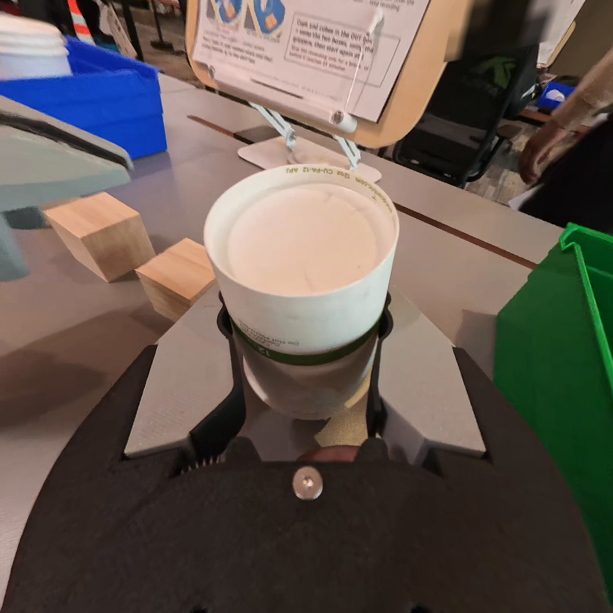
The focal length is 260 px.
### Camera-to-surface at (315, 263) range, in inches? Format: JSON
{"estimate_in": 3.1}

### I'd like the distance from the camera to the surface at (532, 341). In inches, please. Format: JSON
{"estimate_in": 7.4}

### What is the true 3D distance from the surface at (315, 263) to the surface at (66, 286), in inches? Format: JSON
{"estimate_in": 10.4}

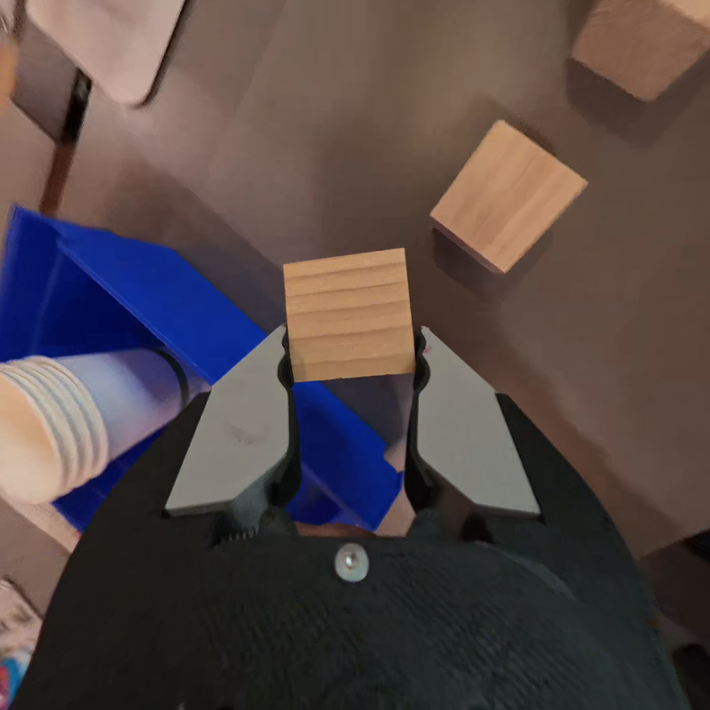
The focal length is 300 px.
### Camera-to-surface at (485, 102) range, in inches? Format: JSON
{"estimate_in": 7.1}

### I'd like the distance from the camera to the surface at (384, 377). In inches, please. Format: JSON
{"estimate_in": 9.7}

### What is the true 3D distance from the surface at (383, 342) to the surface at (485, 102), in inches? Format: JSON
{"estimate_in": 6.9}

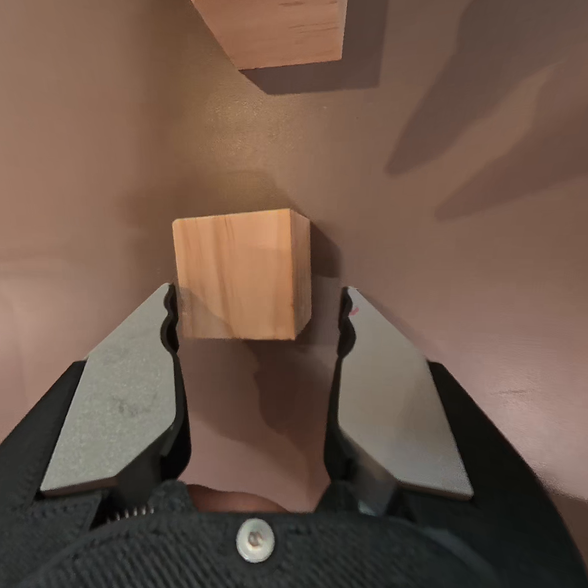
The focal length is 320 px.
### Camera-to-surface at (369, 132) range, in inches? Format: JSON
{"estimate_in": 6.3}

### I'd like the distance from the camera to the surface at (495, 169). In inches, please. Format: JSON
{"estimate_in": 6.1}

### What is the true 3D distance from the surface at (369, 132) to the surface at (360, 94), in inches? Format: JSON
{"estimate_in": 0.7}

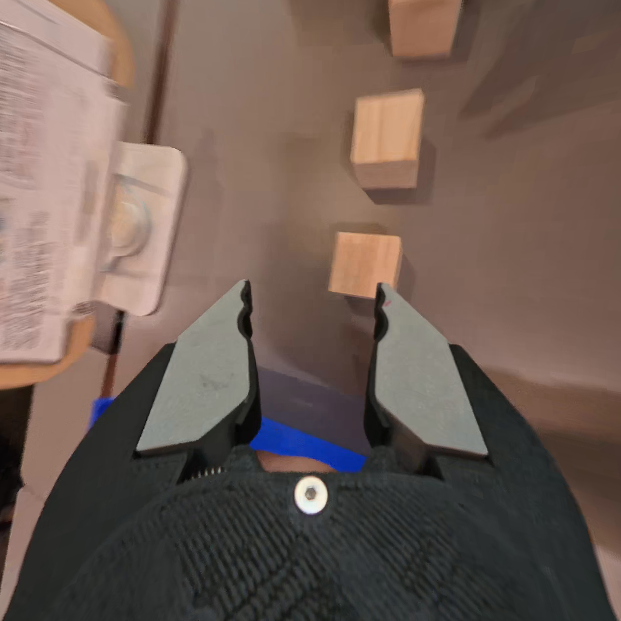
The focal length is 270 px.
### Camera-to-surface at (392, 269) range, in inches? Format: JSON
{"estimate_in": 8.4}

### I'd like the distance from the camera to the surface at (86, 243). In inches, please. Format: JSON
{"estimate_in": 9.4}

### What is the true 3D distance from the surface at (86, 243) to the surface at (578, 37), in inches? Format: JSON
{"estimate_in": 17.3}

